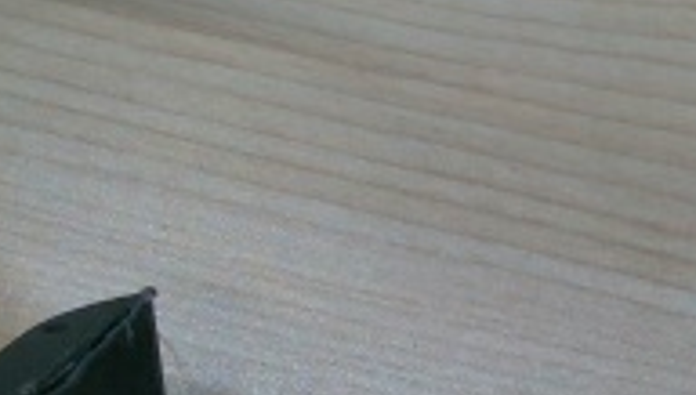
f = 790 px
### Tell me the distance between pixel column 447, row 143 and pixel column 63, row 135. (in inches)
~2.3 in.

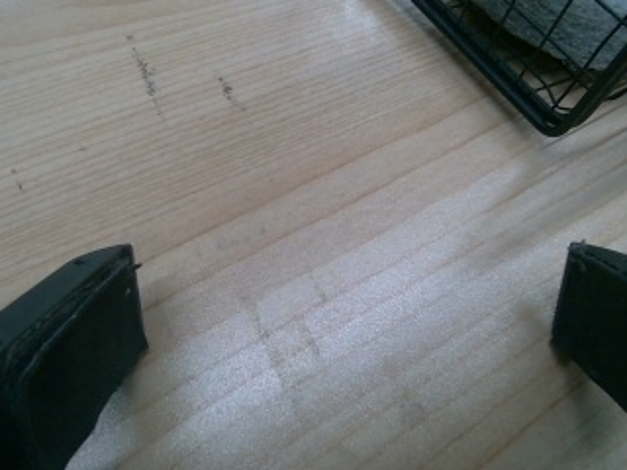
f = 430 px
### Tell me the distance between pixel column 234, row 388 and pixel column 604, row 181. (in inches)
~4.4 in.

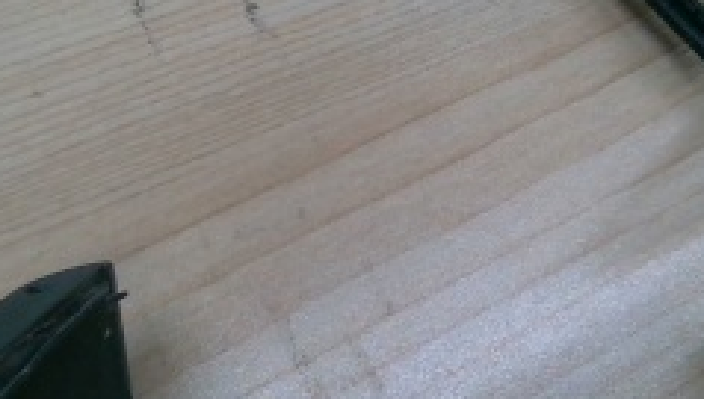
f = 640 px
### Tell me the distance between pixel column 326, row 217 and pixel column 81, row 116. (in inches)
~2.1 in.

